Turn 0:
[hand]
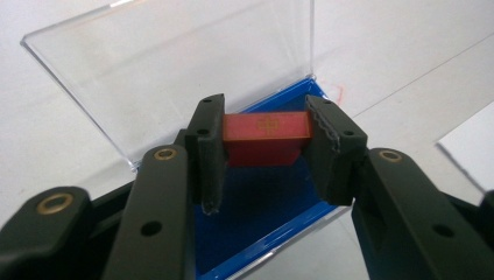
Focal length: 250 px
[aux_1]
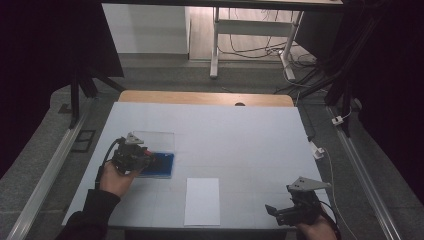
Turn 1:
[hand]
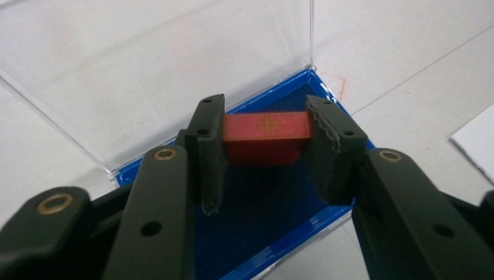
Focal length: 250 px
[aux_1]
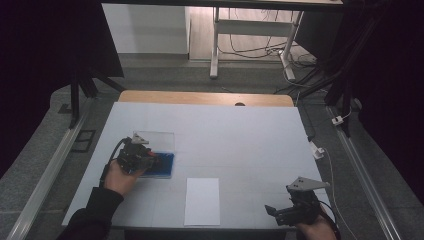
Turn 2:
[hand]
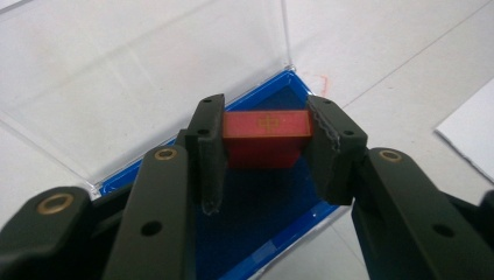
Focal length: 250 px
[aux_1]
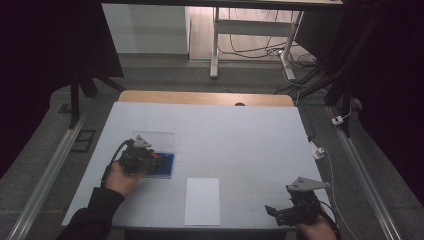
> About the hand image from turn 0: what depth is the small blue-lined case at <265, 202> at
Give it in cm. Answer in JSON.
{"value_cm": 14.9}
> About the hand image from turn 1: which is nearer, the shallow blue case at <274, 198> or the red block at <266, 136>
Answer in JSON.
{"value": "red block"}
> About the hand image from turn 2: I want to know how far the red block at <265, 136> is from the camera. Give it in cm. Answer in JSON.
{"value_cm": 10.0}
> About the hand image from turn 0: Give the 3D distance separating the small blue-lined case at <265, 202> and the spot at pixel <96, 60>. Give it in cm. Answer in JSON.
{"value_cm": 17.8}
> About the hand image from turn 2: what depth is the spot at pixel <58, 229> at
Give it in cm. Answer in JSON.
{"value_cm": 5.2}
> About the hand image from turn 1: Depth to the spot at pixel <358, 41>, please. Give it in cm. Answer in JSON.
{"value_cm": 18.8}
